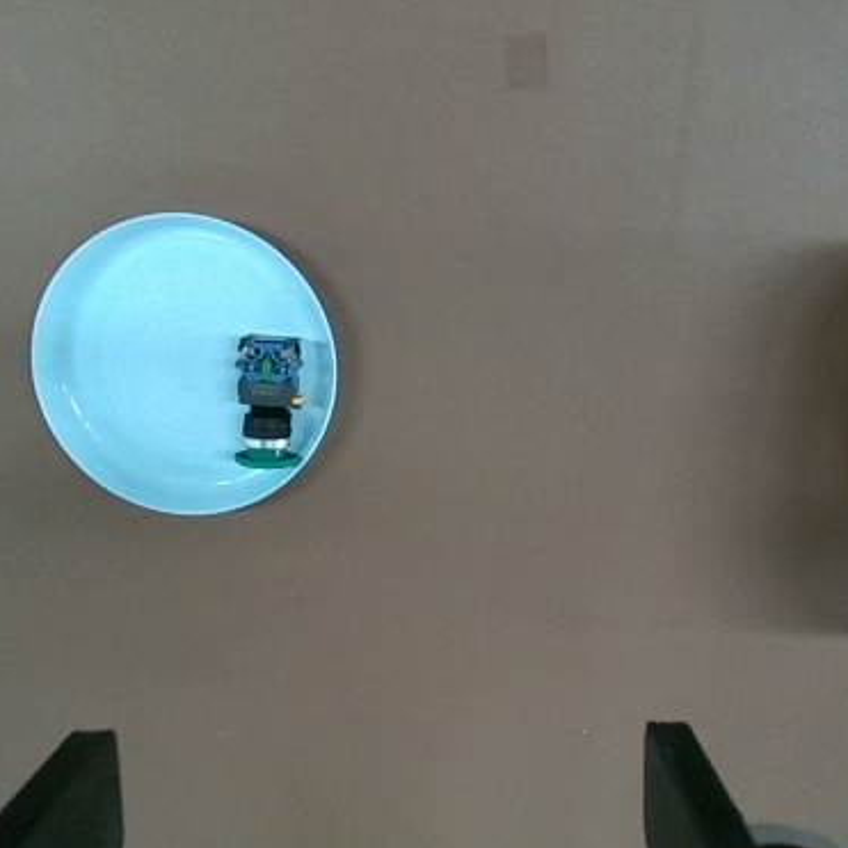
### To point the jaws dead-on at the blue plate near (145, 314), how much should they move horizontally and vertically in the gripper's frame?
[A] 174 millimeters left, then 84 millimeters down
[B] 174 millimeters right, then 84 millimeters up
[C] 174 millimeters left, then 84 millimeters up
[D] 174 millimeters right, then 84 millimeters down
[C]

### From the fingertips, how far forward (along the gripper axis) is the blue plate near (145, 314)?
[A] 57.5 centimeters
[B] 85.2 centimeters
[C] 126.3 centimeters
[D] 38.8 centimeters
[D]

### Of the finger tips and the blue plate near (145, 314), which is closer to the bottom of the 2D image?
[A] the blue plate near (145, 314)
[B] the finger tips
[B]

